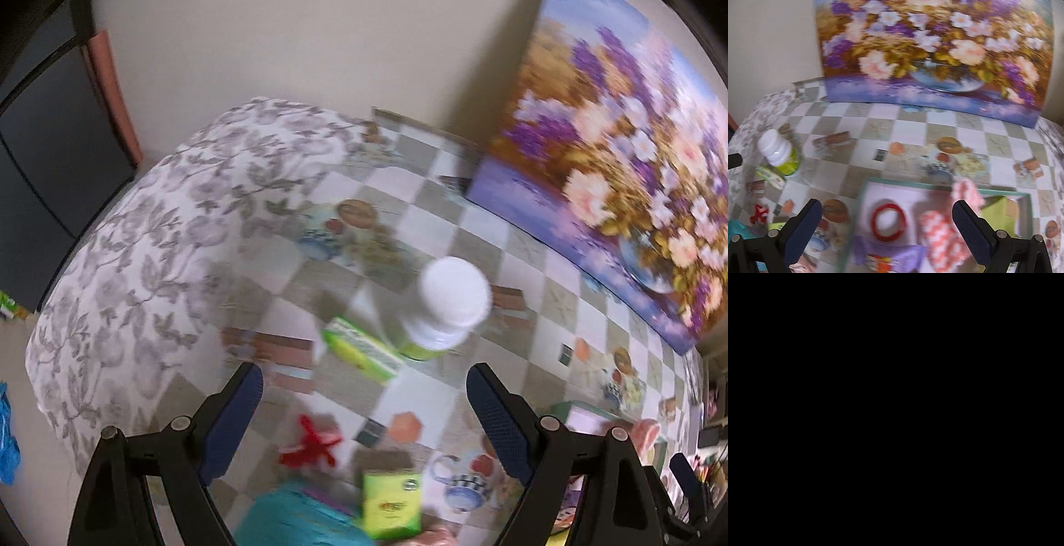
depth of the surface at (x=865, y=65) Maybe 13.0 inches.
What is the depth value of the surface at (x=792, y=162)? About 9.5 inches.
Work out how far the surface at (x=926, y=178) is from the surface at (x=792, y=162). It comes to 9.7 inches.
